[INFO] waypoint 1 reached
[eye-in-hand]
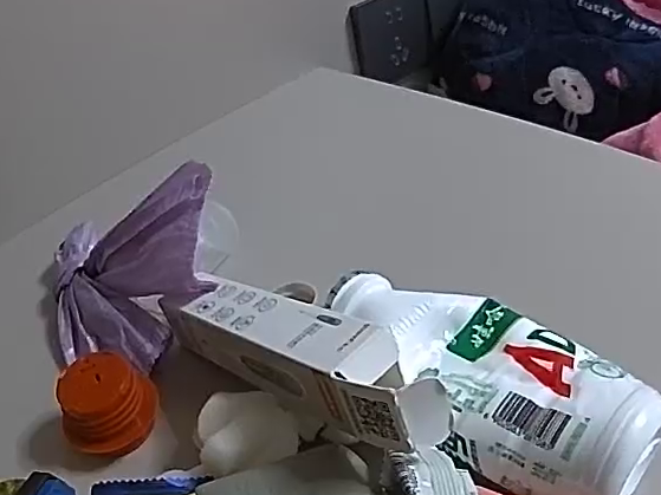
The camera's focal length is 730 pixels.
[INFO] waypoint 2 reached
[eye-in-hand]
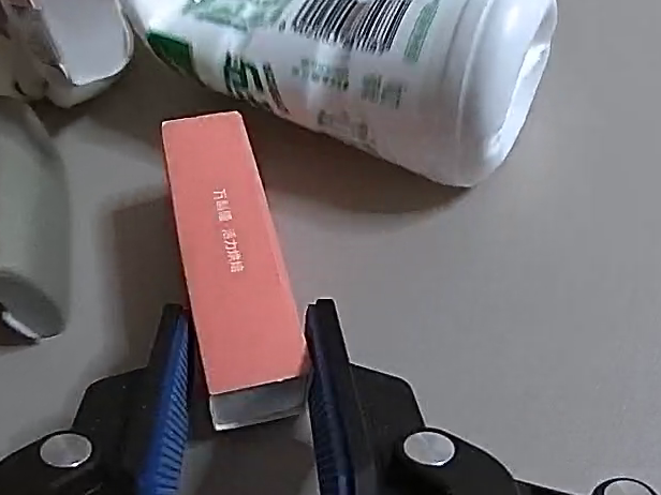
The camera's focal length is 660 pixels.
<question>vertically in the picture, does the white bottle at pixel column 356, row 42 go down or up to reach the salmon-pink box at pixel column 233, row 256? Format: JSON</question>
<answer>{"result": "down"}</answer>
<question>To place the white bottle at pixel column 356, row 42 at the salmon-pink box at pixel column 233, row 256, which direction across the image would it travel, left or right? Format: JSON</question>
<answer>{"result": "left"}</answer>
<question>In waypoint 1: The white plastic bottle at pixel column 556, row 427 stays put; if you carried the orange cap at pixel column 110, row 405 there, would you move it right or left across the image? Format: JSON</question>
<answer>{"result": "right"}</answer>
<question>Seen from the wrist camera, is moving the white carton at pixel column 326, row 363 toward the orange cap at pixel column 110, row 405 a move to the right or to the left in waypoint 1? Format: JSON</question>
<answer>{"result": "left"}</answer>
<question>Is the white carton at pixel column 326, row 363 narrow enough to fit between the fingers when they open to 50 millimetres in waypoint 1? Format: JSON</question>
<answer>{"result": true}</answer>
